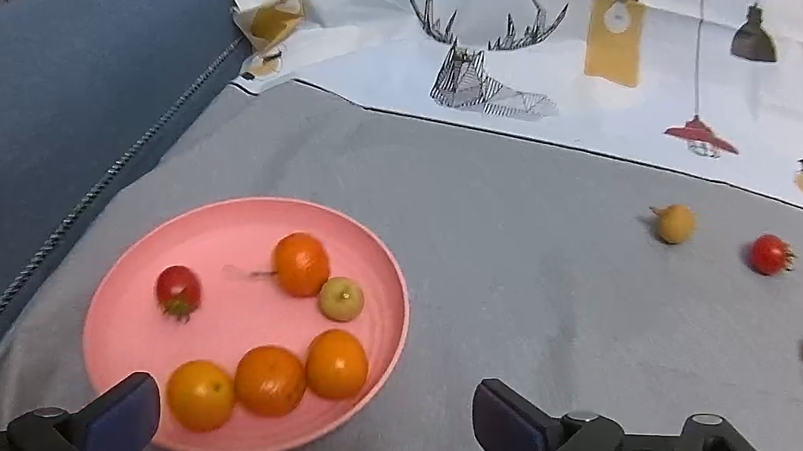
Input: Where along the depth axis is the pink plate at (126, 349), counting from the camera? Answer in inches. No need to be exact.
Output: 13 in
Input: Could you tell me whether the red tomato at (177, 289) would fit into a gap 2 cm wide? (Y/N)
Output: N
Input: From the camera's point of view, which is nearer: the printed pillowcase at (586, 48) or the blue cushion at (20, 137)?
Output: The blue cushion
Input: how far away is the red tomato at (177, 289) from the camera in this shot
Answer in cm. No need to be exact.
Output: 35 cm
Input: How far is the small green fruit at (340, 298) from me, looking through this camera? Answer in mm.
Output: 341 mm
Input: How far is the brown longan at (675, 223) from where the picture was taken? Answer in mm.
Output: 362 mm
